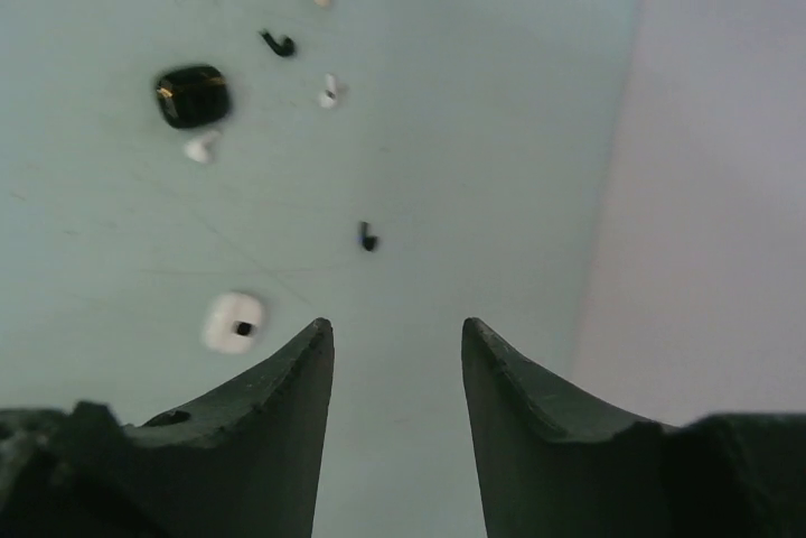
Prompt: To get my fingers lined up with the black case at x=193, y=95, which way and how far do I move sideways (m)? Round it. Format: JSON Use signs: + is right.
Response: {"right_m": -0.15}

Prompt: can u tell if the white closed case at x=232, y=322 is left or right of gripper
Format: JSON
Response: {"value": "left"}

Prompt: After a 0.5 m push forward along its pointing axis, is the end effector still shy of the black case at x=193, y=95? Format: JSON
Response: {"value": false}

